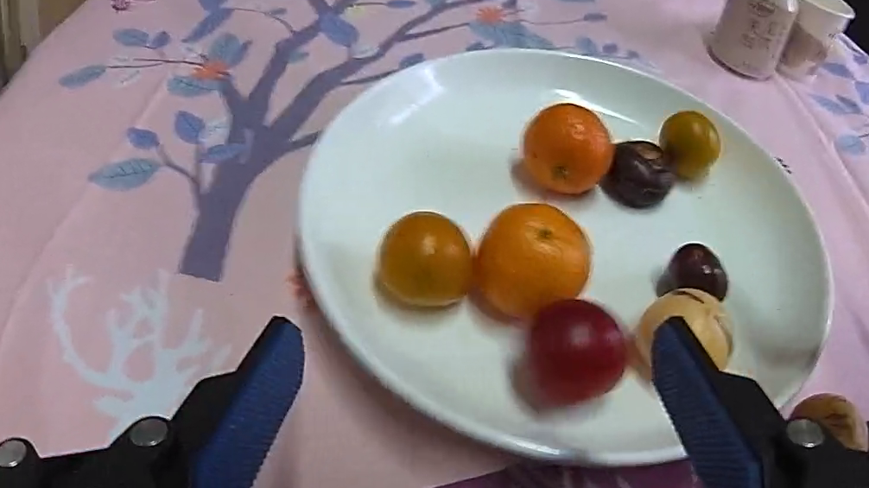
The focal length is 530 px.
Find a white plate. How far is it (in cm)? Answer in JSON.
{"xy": [396, 146], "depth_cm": 27.6}
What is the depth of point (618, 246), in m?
0.255
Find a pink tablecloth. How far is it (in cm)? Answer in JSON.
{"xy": [51, 224], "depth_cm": 21.6}
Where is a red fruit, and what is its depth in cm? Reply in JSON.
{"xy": [577, 350], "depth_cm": 17.0}
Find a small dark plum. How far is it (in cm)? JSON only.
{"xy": [696, 268], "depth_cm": 21.4}
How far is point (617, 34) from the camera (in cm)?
43.4
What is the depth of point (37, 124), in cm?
26.8
